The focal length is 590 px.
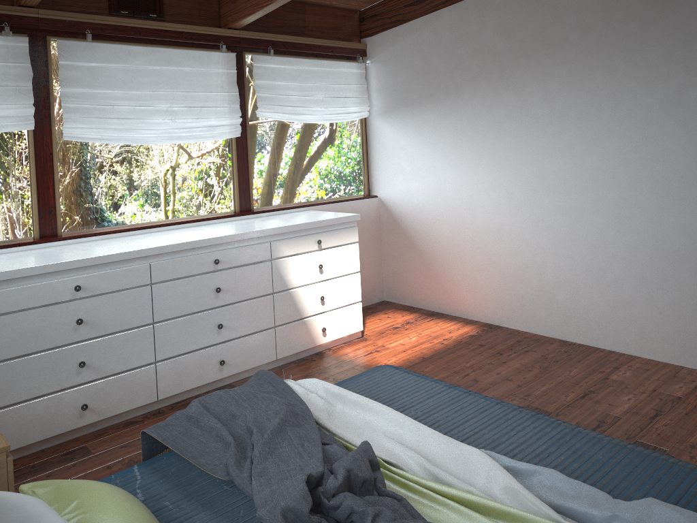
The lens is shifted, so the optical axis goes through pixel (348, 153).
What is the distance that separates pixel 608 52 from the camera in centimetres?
366

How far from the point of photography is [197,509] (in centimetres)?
179

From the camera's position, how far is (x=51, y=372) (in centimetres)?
283

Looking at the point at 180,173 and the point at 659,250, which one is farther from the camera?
the point at 180,173

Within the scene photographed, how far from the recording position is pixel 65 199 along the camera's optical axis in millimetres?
3571

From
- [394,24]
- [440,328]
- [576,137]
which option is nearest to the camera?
[576,137]

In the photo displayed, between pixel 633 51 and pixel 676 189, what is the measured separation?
0.85 m

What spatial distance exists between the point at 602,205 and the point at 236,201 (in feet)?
8.18

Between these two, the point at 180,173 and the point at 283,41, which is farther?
the point at 283,41

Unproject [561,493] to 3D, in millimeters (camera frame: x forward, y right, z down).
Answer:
(1687, 606, 964)

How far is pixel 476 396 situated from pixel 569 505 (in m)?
0.85

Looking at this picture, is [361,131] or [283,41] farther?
[361,131]

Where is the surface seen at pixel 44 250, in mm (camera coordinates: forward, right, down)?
(3251, -1664, 532)

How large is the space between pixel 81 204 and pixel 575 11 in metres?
3.33

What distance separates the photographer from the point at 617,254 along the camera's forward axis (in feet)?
12.1

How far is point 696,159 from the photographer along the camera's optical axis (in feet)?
10.9

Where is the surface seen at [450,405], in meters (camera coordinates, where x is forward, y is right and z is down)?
(2.40, 0.41, 1.02)

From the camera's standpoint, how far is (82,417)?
9.59 ft

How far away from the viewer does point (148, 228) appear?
3.80 metres

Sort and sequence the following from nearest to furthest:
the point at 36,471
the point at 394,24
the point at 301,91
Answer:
1. the point at 36,471
2. the point at 301,91
3. the point at 394,24

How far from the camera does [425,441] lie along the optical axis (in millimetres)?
2013

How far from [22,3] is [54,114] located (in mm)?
647

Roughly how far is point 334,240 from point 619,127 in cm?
196
